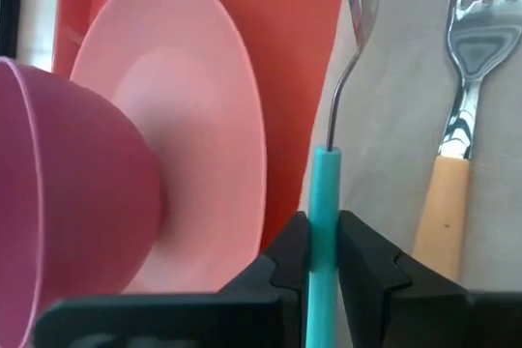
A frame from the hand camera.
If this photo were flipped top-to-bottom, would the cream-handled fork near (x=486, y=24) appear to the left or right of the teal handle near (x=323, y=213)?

Right.

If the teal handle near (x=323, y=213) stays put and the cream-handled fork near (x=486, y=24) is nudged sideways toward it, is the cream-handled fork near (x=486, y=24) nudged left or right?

Left.

